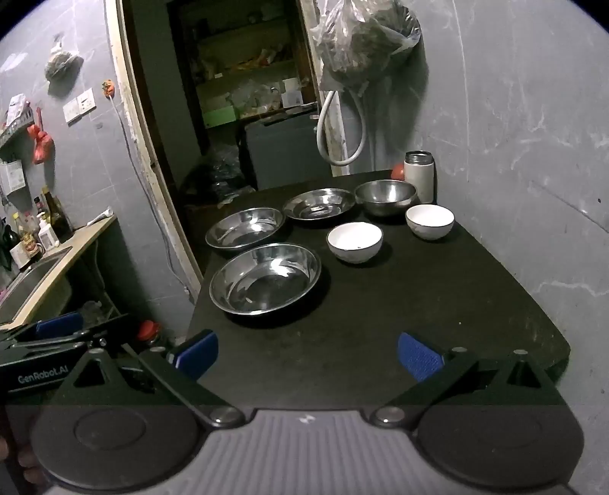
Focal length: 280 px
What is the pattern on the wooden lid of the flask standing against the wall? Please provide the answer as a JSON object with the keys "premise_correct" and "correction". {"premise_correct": false, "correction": "The lid of the flask does not appear to be wooden; it is dark with a silver-coloured top."}
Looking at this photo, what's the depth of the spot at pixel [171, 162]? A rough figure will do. Along the camera's viewing axis, the spot at pixel [171, 162] is 68 inches out.
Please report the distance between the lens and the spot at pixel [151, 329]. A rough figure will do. In this image, the depth of the spot at pixel [151, 329] is roughly 46 inches.
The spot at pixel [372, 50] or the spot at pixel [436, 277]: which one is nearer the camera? In the comparison between the spot at pixel [372, 50] and the spot at pixel [436, 277], the closer to the camera is the spot at pixel [436, 277].
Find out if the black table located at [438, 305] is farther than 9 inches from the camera Yep
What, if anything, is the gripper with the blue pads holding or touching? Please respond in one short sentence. The gripper is not holding or touching anything.
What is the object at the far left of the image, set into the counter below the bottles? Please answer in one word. Sink
